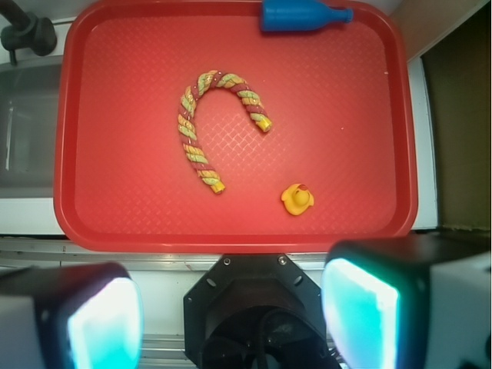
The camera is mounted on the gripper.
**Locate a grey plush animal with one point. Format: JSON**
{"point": null}

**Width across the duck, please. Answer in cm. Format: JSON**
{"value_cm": 3.3}

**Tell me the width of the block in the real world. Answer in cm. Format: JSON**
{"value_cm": null}

